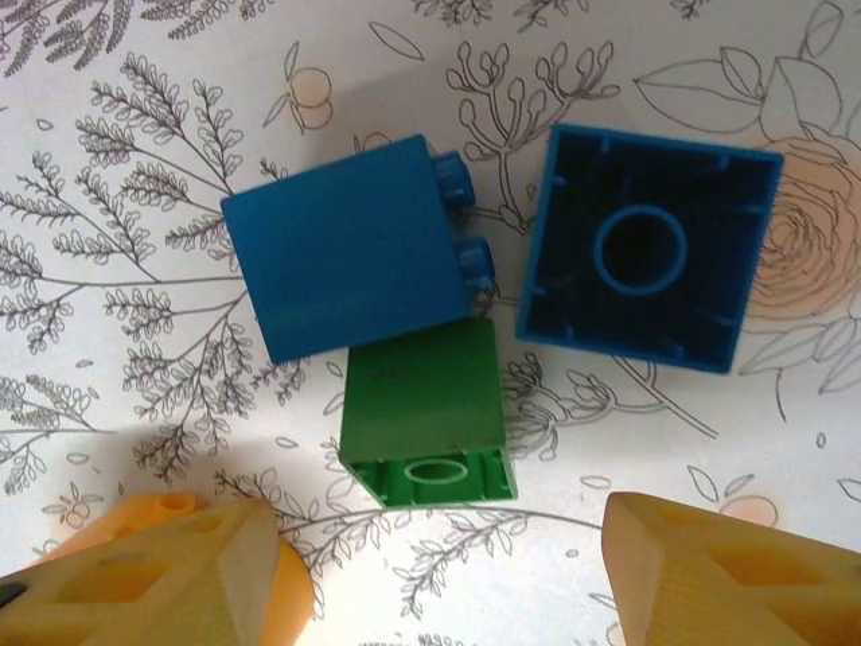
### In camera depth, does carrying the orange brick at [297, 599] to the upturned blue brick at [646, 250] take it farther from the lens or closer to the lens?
closer

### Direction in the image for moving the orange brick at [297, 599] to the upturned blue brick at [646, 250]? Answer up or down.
up

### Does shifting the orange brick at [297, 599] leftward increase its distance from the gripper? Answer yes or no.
Yes.

